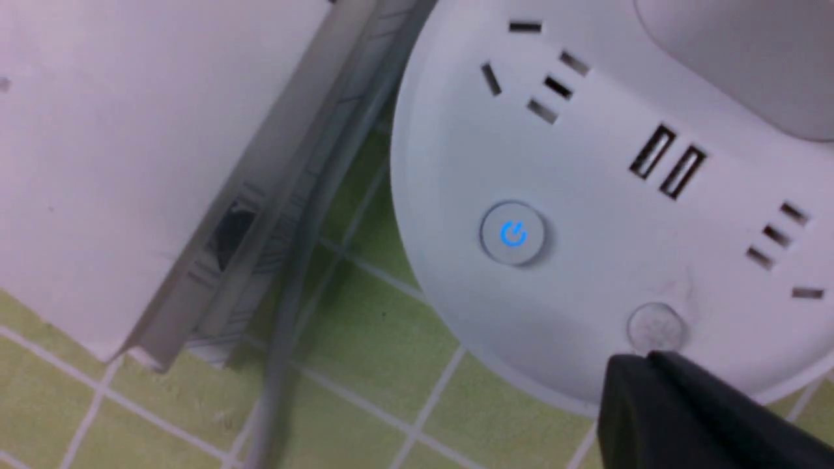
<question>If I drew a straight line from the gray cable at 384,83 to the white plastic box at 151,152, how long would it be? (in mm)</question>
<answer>64 millimetres</answer>
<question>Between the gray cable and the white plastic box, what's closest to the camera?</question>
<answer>the white plastic box</answer>
